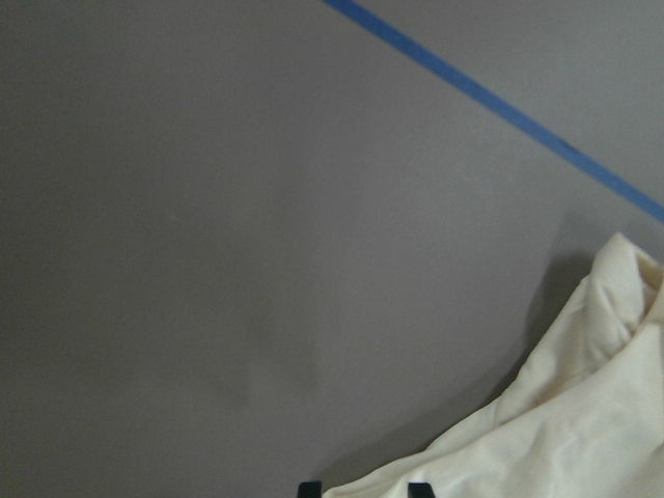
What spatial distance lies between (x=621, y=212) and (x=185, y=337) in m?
0.24

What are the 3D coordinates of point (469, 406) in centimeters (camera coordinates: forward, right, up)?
(23.2, 6.6, -7.4)

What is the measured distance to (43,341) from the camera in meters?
0.18

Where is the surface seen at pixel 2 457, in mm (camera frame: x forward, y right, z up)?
(177, -122, -76)

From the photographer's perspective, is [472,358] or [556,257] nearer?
[472,358]

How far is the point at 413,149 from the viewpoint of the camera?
23.9cm

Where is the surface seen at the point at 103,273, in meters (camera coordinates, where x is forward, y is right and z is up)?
(0.194, -0.092, -0.009)

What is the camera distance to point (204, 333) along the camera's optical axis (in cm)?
20.2

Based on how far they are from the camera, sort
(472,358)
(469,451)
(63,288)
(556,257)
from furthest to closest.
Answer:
(556,257) > (472,358) > (469,451) > (63,288)

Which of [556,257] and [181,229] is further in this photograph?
[556,257]

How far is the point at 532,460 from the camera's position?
21.8 centimetres

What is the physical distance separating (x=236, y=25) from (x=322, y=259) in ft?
0.38

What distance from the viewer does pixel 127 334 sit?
19.4cm

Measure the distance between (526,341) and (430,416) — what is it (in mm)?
65

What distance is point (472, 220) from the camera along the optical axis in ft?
0.80

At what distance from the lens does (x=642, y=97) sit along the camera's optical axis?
0.925 ft

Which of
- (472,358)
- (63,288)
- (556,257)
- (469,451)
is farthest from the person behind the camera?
(556,257)

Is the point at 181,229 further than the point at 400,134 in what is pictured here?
No

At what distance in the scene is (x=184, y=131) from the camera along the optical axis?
8.23 inches

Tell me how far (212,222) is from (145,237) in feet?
0.09

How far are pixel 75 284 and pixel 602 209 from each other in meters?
0.26

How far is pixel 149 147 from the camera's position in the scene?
0.20 metres

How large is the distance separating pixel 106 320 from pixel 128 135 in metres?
0.08
